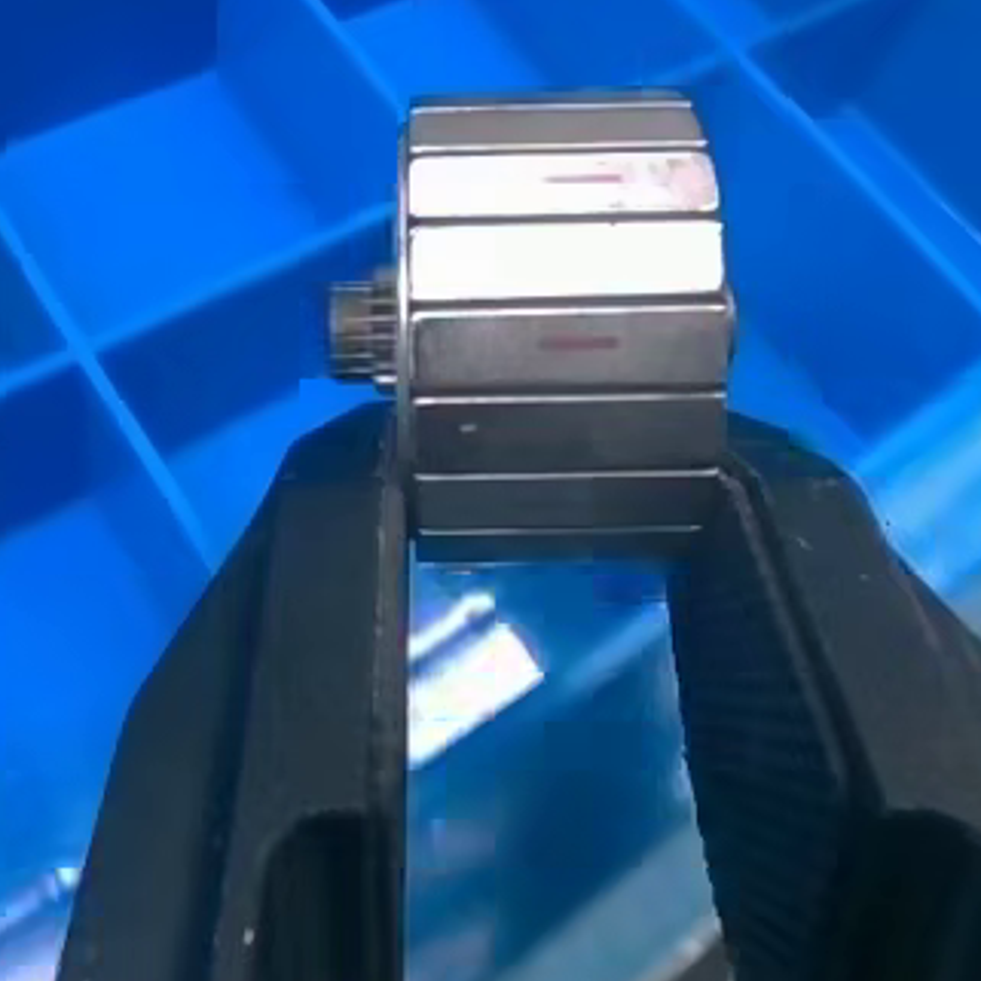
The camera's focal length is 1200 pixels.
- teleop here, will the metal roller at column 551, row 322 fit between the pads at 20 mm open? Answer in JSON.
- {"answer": false}
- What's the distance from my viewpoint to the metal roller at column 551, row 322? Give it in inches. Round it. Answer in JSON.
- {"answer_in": 3}
